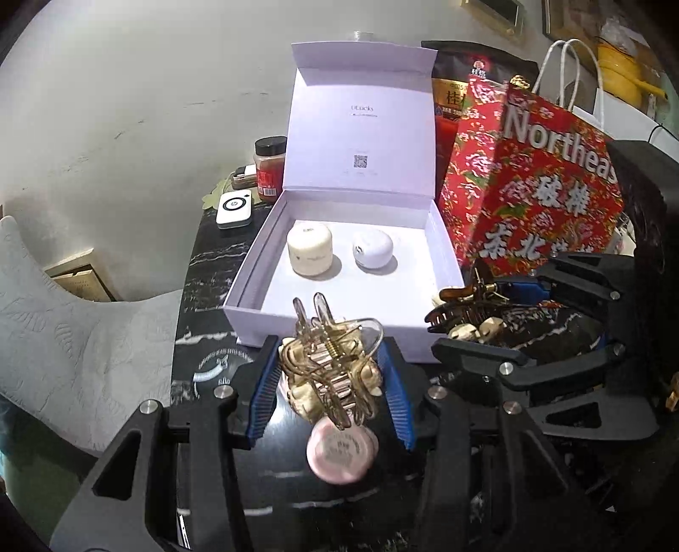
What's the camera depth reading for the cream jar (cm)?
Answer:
28.9 cm
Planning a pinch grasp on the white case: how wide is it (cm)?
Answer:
4.9 cm
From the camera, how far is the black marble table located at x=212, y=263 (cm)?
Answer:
34.2 cm
